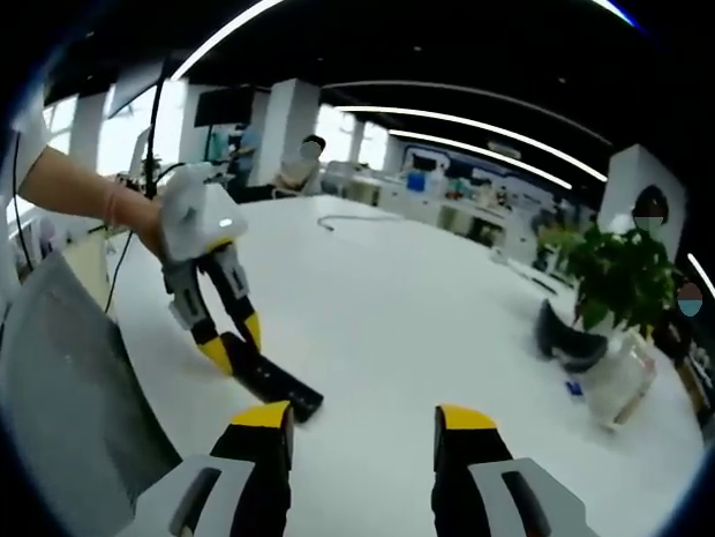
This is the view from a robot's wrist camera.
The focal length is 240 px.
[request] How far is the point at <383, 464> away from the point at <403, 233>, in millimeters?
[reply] Straight line: 792 mm.
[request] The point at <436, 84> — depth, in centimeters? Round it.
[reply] About 278 cm from the camera.
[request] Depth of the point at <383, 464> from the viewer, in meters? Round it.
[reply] Somewhere near 0.17 m.
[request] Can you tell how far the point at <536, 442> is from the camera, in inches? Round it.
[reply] It's 7 in away.
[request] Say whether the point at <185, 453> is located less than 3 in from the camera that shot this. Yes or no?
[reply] no
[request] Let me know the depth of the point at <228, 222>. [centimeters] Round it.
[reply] Estimated at 18 cm.
